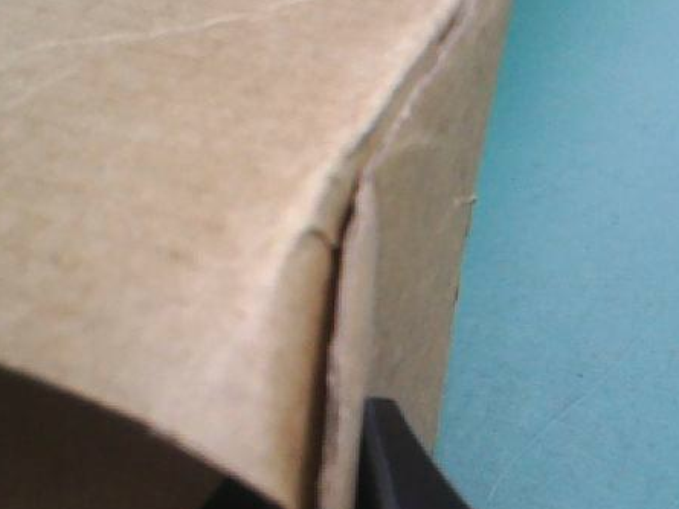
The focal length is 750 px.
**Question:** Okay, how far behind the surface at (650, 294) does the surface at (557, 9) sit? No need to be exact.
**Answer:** 8 cm.

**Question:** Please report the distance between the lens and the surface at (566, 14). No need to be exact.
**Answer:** 37 cm.

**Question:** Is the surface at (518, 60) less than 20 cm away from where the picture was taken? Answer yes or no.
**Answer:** No.

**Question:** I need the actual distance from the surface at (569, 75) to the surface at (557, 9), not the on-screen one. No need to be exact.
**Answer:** 4 cm.

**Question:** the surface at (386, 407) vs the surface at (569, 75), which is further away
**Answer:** The surface at (569, 75).

